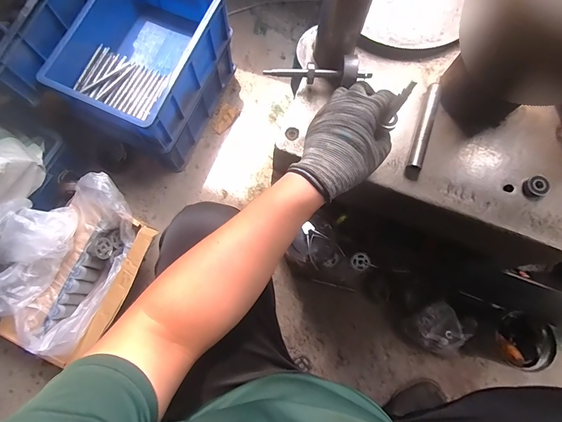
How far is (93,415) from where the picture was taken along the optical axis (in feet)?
0.86

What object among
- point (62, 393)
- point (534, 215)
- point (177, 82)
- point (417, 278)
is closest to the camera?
point (62, 393)

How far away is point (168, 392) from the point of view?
353mm

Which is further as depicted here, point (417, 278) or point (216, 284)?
point (417, 278)

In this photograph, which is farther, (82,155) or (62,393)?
(82,155)

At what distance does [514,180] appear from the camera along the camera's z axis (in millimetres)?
528

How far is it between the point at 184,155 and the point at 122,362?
734 millimetres

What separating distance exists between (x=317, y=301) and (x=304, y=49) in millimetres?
603

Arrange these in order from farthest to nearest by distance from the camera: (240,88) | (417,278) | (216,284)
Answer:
(240,88)
(417,278)
(216,284)

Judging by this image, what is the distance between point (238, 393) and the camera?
1.398ft

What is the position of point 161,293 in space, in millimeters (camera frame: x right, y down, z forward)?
(-129, 89, 358)

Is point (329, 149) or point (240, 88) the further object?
point (240, 88)

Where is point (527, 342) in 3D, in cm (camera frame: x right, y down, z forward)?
(48.4, 26.0, 71.6)

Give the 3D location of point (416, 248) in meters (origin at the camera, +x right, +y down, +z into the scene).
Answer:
(0.333, 0.093, 0.879)

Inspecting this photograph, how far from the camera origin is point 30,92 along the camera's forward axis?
728mm

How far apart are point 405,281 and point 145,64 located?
873mm

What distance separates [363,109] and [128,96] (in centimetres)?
66.4

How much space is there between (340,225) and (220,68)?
0.58 m

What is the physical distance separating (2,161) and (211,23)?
0.55 metres

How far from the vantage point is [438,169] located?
1.728ft

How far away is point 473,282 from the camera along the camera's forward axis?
85.8 cm

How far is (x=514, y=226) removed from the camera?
50.7cm

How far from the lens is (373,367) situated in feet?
2.82
